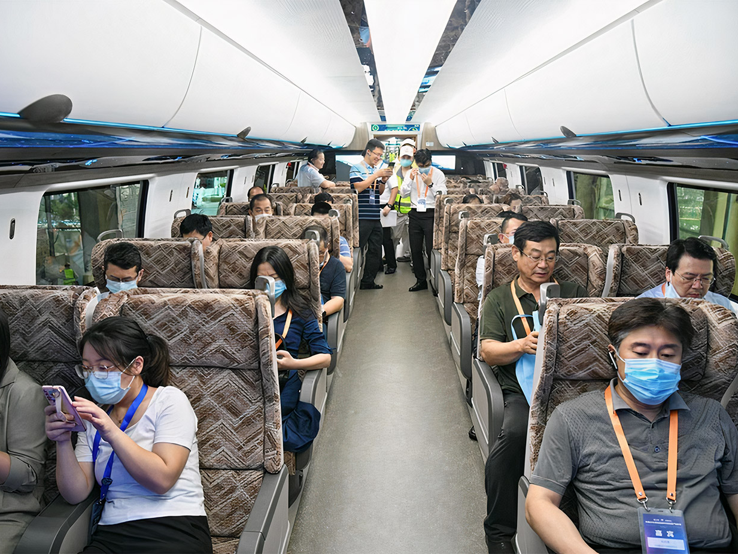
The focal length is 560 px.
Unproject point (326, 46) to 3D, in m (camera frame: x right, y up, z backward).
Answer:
(-0.36, 1.93, -4.65)

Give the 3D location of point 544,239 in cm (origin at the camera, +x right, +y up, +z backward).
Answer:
(97, 20, -305)

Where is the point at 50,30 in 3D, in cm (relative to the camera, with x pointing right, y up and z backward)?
(-117, 91, -204)

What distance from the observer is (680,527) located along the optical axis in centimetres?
178

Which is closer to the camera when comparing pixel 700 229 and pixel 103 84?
pixel 103 84

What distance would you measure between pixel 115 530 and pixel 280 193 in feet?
28.8

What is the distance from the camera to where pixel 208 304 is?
2.22m

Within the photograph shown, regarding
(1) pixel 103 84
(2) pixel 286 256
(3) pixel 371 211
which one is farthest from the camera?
(3) pixel 371 211

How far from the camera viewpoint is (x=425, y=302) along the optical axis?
7.49 meters

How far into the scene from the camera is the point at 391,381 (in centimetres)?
496

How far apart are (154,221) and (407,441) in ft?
14.0

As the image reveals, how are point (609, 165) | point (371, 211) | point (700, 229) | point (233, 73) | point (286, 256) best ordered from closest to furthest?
point (286, 256) < point (233, 73) < point (700, 229) < point (609, 165) < point (371, 211)

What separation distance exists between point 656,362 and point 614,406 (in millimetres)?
229

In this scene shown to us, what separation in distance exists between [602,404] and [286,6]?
9.26ft

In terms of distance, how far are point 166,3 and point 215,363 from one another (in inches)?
68.9

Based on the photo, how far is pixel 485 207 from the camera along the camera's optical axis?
631 cm

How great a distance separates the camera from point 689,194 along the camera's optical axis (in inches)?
207

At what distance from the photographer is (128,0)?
91.1 inches

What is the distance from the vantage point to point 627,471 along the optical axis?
6.26 ft

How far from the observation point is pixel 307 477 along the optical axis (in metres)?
3.48

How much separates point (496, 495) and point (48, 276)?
369 cm

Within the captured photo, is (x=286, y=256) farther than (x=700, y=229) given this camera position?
No

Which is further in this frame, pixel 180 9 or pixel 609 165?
pixel 609 165
